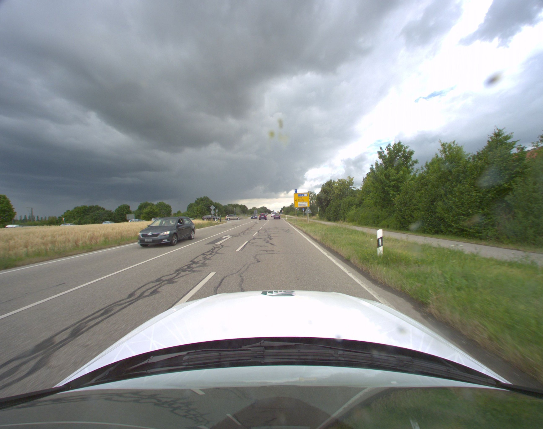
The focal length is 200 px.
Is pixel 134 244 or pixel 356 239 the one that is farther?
pixel 134 244

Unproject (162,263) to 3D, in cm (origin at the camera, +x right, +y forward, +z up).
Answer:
(-353, 634, -155)

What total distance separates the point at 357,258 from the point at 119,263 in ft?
24.9

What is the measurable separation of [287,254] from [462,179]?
11318 millimetres

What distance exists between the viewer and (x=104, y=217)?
7058 centimetres

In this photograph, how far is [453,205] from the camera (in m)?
10.8

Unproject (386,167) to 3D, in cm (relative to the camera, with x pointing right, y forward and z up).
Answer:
(1135, 2070, 459)

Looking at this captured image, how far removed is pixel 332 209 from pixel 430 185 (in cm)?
1887

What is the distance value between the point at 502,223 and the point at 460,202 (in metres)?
1.94

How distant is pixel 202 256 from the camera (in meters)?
7.35

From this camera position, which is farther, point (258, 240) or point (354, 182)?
point (354, 182)

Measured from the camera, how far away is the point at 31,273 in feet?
19.0

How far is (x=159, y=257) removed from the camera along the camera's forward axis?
7.35m

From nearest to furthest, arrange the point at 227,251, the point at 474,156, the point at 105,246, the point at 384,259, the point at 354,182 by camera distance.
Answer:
the point at 384,259 → the point at 227,251 → the point at 105,246 → the point at 474,156 → the point at 354,182

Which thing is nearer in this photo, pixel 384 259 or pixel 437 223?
pixel 384 259

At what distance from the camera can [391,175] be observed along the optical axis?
18379 millimetres

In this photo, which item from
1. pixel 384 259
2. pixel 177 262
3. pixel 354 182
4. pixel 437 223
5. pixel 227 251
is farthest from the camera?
pixel 354 182

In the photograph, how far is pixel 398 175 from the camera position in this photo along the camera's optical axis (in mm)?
17960

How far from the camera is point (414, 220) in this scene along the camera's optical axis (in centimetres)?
1454

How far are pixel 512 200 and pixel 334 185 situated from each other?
27601 millimetres

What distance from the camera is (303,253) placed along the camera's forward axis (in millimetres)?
7626

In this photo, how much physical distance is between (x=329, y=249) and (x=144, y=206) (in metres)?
88.5

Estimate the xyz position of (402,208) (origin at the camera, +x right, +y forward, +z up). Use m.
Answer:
(9.69, 15.51, 0.33)
